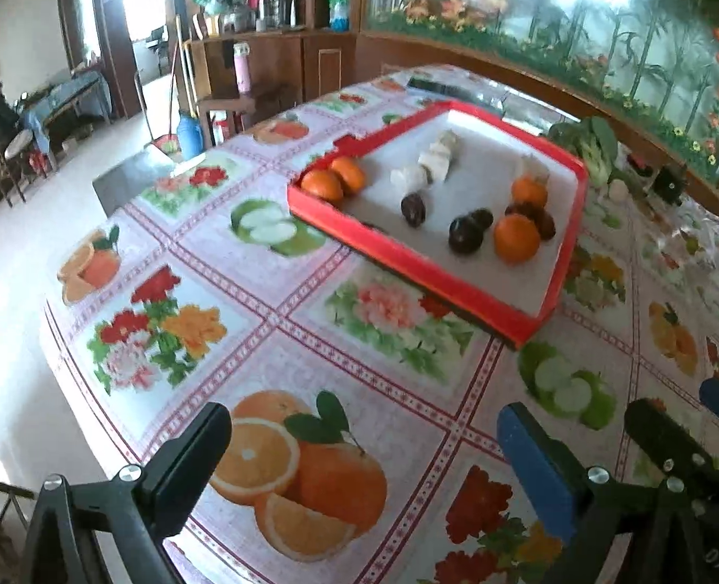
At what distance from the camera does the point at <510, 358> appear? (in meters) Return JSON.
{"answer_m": 0.182}
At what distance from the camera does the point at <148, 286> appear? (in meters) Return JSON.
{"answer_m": 0.195}
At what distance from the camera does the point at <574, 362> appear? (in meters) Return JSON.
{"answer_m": 0.181}
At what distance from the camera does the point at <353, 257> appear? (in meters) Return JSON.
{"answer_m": 0.227}
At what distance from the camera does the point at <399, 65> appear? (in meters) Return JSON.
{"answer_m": 1.158}
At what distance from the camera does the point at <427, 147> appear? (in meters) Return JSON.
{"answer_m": 0.327}
